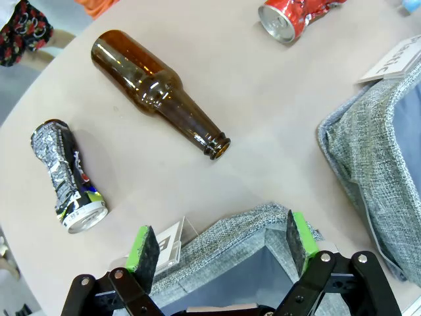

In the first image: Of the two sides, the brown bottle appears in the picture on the left.
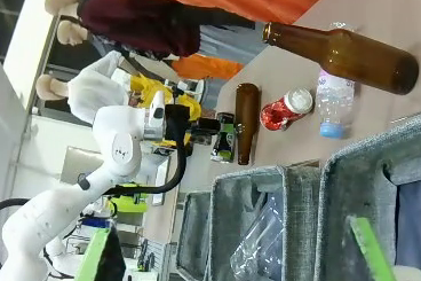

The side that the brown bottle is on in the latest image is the right.
